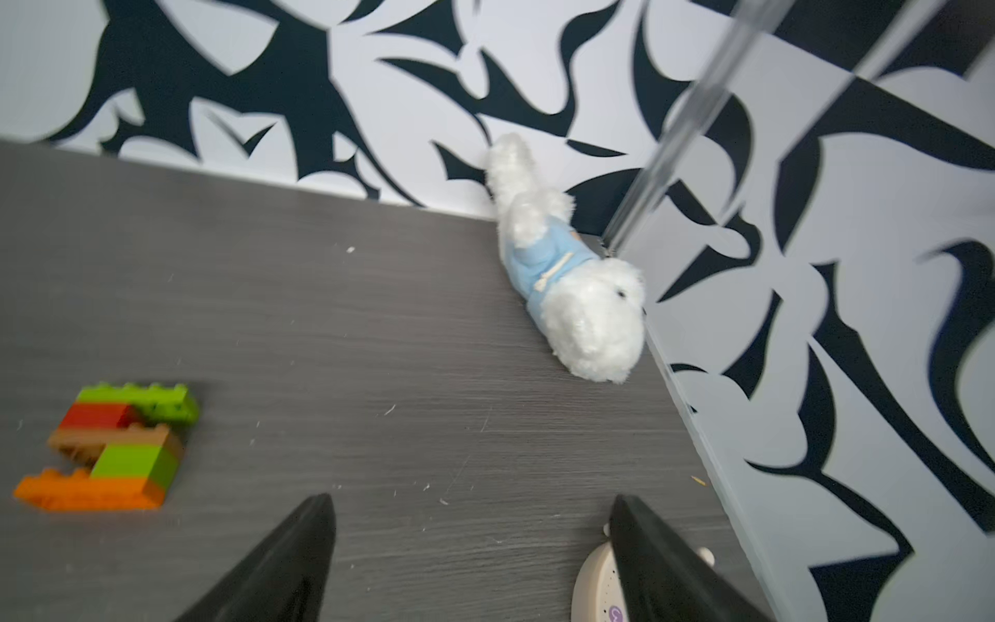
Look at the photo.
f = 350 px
approach-axis distance from the jaw tips to the cream clock @ (592, 592) = 2.9 inches
the cream clock @ (592, 592) L-R distance from jaws = 3.0 inches right
Tool tip up/down in camera frame to the cream clock @ (592, 592) = Down
